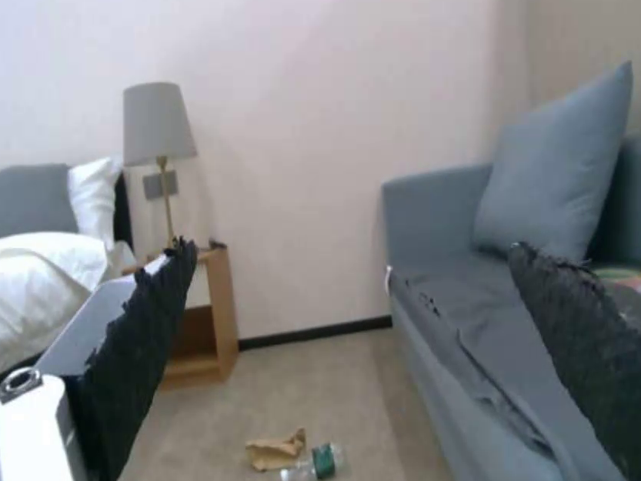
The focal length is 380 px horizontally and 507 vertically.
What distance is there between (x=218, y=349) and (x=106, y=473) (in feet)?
5.55

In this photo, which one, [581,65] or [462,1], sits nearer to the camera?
[581,65]

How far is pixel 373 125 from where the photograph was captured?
6.298ft

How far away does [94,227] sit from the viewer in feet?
5.66

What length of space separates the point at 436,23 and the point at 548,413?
65.84 inches

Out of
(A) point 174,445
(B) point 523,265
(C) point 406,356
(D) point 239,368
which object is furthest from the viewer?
(D) point 239,368

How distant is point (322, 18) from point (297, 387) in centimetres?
132.9

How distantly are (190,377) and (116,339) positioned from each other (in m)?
1.77

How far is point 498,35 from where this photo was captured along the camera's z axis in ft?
6.07

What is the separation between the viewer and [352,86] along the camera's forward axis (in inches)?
75.02

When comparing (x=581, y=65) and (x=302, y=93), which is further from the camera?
(x=302, y=93)

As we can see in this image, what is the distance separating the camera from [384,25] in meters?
1.87

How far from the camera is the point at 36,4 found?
1.89m

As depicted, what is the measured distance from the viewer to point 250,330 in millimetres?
2010

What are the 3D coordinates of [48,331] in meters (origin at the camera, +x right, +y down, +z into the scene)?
(-0.903, 0.226, 1.225)

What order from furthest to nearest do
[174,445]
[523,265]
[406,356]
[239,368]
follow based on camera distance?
[239,368] > [406,356] > [174,445] > [523,265]

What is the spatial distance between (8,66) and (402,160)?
2.05 meters

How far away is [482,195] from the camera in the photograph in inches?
66.20

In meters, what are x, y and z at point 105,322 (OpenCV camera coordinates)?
(-0.046, 0.013, 0.080)

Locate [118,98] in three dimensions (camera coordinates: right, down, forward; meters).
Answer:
(-1.042, -0.548, 1.942)

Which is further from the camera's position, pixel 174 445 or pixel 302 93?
pixel 302 93

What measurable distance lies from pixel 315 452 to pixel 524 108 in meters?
1.63

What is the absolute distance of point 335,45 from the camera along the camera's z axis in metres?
1.89
